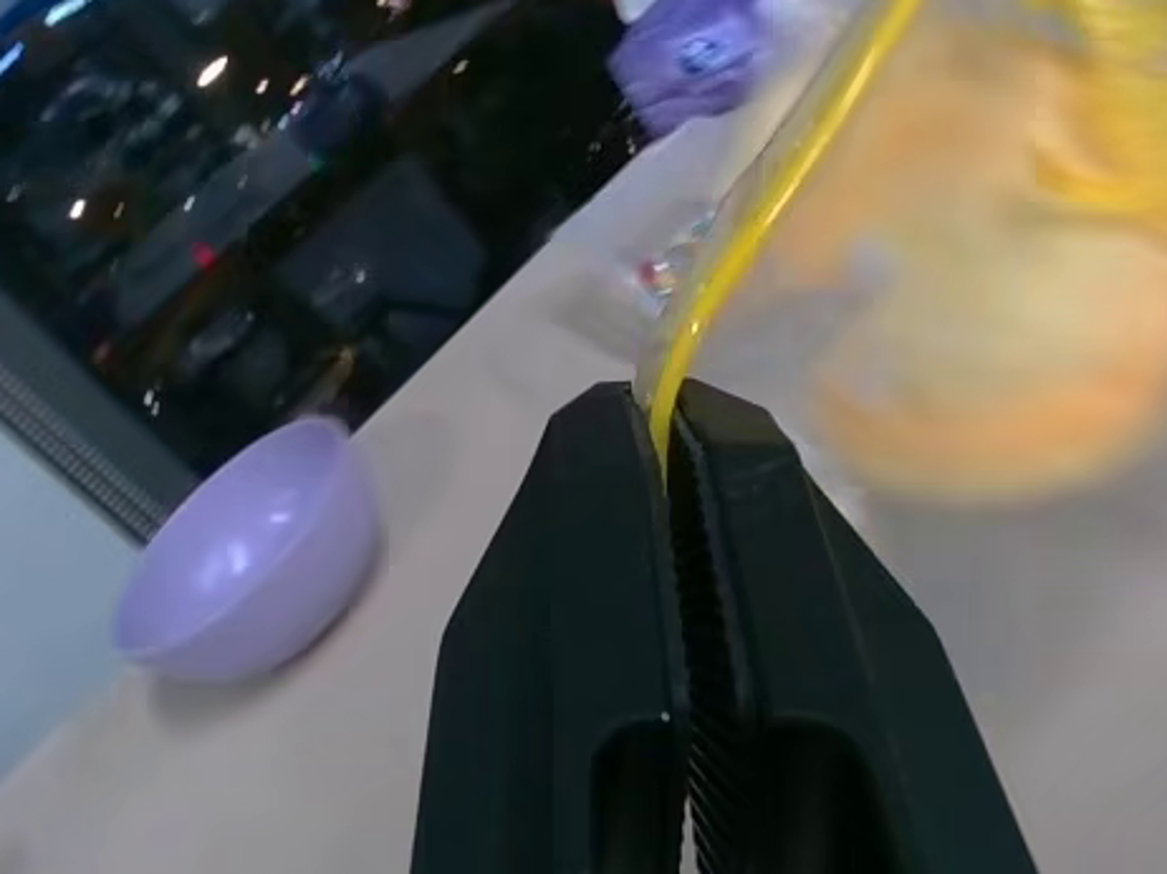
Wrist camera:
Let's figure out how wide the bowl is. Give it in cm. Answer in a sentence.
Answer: I'd put it at 12 cm.
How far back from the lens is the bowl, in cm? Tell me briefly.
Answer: Roughly 40 cm from the viewpoint.
